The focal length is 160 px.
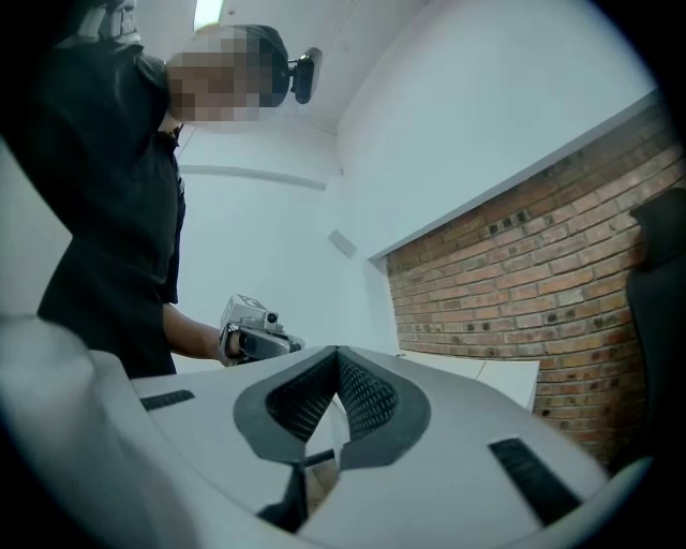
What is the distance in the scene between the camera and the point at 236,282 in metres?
0.872

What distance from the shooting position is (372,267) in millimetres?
1157

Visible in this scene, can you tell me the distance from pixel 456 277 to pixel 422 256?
0.785 ft

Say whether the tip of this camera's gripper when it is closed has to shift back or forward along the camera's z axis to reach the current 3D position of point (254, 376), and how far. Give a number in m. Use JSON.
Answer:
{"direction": "back", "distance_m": 0.048}

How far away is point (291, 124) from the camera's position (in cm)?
141.7

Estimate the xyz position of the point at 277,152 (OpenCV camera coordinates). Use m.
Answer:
(-0.576, -1.063, 1.226)

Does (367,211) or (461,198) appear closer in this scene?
(461,198)

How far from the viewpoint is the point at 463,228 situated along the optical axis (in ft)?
2.215

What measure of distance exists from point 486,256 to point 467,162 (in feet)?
1.377

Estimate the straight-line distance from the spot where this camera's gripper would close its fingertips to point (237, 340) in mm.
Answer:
191

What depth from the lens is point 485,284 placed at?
1.911 ft

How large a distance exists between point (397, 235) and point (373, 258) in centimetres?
30.6

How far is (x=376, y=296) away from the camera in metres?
1.095

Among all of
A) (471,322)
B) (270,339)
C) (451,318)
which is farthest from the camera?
(451,318)

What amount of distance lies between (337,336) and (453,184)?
3.547 feet

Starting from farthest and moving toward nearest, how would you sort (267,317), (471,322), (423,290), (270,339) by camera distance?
(423,290) → (471,322) → (267,317) → (270,339)

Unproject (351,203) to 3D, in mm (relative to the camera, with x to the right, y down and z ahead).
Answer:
(92, -578, 1344)

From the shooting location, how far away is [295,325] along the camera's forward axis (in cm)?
95.4

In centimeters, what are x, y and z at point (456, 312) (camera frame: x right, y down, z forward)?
(58.6, 21.9, 70.2)

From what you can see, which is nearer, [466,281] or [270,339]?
[270,339]

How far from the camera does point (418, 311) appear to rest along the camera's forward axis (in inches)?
36.09

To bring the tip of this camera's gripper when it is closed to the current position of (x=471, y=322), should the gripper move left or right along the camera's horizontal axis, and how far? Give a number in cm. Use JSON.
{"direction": "right", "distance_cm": 63.1}

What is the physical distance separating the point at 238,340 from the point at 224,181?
1318mm

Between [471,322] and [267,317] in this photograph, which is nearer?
[267,317]

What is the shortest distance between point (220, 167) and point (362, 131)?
4.047 feet

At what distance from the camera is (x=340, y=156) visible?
1.563 metres

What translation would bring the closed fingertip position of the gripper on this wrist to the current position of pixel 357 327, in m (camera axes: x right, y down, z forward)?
(0.128, 0.360, 0.996)
